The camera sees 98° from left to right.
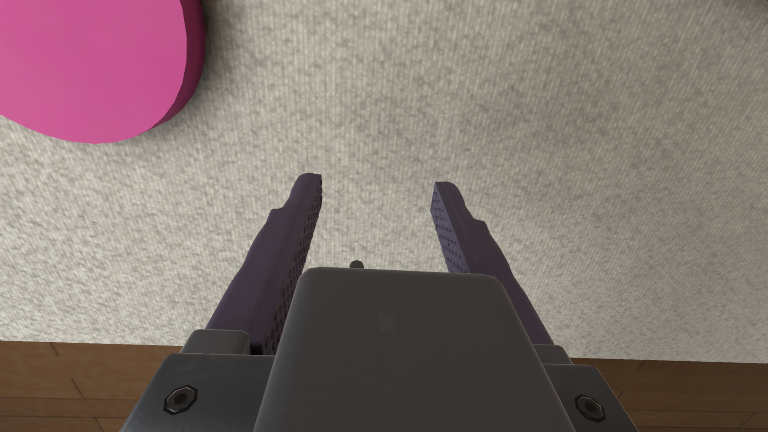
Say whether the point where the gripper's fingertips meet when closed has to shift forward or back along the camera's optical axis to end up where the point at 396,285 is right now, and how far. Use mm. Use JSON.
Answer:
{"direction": "back", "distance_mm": 121}

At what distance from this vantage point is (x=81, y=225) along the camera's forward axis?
0.22 m

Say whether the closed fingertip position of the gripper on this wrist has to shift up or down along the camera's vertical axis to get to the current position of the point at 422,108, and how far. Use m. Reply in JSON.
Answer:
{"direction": "up", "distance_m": 0.050}

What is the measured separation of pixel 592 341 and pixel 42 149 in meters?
0.42

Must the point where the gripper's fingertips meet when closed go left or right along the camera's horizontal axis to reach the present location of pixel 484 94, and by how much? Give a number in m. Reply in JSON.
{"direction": "right", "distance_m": 0.060}

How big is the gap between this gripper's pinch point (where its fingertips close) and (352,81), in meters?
0.07

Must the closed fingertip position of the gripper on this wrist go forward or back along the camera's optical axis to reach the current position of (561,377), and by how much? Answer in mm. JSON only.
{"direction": "back", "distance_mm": 106}

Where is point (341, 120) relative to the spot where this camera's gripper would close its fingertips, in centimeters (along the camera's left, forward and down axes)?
(2.1, 2.6, -4.4)

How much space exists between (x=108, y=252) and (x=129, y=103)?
12.4cm

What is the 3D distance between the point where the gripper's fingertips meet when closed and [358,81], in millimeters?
65

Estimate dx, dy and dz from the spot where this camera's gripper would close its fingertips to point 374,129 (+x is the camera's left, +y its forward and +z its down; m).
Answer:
(0.002, 0.029, -0.039)

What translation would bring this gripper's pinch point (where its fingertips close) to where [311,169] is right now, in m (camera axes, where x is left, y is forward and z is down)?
(0.042, 0.040, -0.017)

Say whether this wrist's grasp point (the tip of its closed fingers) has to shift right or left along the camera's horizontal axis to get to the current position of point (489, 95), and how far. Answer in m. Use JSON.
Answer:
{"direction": "right", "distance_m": 0.063}

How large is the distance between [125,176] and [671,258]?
1.249 feet

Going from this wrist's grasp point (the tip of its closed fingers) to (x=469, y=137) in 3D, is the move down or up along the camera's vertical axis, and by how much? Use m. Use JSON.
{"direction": "up", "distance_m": 0.035}

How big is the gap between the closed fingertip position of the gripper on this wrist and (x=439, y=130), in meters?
0.06

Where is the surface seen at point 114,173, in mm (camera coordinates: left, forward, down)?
(165, 206, -26)

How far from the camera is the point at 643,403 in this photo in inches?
62.85

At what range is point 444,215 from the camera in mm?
142

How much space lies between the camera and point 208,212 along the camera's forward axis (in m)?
0.22
